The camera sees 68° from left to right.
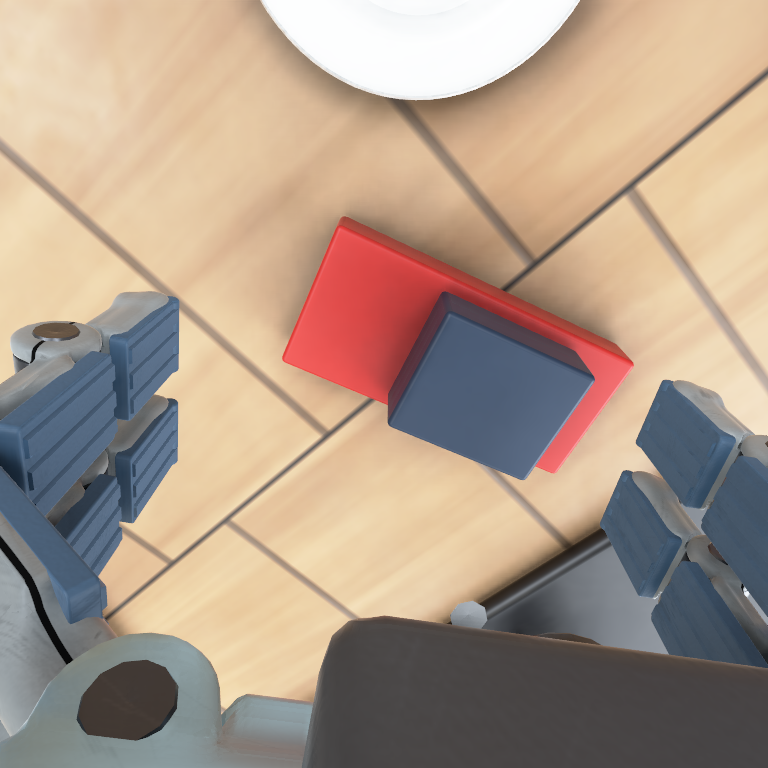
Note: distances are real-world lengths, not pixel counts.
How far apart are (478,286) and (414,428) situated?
60 millimetres

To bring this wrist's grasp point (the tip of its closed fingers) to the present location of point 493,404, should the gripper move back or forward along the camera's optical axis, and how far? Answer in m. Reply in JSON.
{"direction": "forward", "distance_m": 0.056}

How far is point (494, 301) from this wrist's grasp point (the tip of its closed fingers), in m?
0.085

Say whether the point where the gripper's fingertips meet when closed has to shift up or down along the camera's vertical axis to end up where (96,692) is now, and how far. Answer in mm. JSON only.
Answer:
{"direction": "down", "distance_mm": 17}

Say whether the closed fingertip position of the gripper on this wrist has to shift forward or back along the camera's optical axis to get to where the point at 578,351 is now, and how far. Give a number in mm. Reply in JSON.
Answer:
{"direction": "forward", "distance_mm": 74}

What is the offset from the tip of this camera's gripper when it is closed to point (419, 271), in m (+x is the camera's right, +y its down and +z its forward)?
(0.007, -0.051, 0.061)

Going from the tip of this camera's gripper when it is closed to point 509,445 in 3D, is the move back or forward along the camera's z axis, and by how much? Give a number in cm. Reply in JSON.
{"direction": "forward", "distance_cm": 6.4}

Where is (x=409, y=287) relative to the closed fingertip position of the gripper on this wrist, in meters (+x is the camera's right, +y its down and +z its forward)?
(0.003, -0.046, 0.064)

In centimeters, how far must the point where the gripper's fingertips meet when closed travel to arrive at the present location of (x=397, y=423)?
6.0

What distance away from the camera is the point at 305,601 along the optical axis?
31.7cm

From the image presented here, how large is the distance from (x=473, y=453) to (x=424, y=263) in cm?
7.4

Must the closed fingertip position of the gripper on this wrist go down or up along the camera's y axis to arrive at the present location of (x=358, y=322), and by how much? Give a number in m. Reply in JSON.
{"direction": "up", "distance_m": 0.033}

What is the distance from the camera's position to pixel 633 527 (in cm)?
14.5

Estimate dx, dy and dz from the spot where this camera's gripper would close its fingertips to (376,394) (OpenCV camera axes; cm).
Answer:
(-1.0, -0.5, 8.4)

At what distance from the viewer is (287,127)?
209 millimetres

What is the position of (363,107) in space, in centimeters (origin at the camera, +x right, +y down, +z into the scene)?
(-0.7, -10.1, 20.6)

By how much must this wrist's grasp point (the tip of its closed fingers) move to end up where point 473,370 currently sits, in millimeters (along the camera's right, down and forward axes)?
(25, -14, 50)

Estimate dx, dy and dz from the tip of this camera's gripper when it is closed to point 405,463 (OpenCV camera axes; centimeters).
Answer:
(0.4, 2.9, 12.5)

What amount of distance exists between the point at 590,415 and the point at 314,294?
0.124 metres

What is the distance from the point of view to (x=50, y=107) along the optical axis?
0.681 ft
